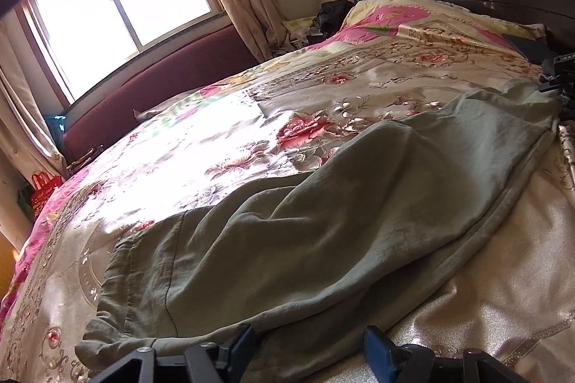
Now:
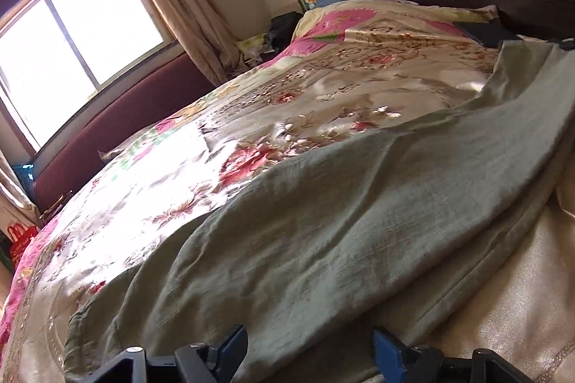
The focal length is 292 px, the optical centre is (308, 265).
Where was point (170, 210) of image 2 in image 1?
[224, 164]
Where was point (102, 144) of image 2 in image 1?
[138, 104]
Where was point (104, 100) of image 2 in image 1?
[145, 61]
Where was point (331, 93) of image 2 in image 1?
[383, 82]
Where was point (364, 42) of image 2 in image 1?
[416, 39]
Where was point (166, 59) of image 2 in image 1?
[212, 29]
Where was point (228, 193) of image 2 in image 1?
[287, 155]
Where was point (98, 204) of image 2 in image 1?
[137, 156]
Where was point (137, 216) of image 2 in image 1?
[185, 168]
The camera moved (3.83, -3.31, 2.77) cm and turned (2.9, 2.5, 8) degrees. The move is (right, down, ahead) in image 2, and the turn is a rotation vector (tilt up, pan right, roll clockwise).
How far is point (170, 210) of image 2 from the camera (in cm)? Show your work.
Match in image 1: (224, 164)
Lens distortion: too large to triangulate
Depth: about 39.0 cm
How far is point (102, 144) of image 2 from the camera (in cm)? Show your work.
Match in image 1: (138, 104)
Lens distortion: too large to triangulate
Depth: about 153.2 cm
